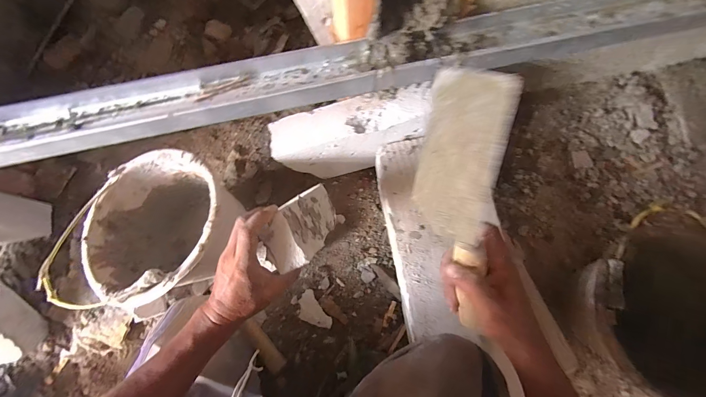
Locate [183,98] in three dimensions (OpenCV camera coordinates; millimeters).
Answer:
(-244, -144, 448)

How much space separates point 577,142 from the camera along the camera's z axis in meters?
0.722

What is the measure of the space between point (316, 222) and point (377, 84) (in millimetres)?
209

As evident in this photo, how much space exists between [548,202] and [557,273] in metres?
0.158

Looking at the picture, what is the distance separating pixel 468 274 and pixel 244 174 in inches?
23.27

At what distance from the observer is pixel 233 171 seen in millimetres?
742

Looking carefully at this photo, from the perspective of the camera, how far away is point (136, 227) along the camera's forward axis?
0.635m

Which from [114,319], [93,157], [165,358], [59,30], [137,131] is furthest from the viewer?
[59,30]

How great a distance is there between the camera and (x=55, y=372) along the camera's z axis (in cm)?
67.3

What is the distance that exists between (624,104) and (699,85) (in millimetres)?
166

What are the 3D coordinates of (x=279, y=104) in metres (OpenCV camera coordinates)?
(-0.102, -0.130, 0.433)

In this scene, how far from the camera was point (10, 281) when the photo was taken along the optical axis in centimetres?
67.5

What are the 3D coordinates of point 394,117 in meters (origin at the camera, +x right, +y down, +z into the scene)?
(0.072, -0.142, 0.547)

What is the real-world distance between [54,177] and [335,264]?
68.0 centimetres

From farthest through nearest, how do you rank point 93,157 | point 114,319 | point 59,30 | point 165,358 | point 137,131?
point 59,30, point 93,157, point 114,319, point 137,131, point 165,358

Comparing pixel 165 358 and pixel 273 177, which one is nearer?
pixel 165 358

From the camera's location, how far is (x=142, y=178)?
602mm

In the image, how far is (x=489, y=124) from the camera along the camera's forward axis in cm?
22.5

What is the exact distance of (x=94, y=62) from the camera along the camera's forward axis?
83.4cm

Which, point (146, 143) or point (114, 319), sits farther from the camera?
point (146, 143)

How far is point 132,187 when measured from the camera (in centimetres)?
59.7

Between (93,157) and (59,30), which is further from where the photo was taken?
(59,30)

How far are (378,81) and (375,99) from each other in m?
0.136
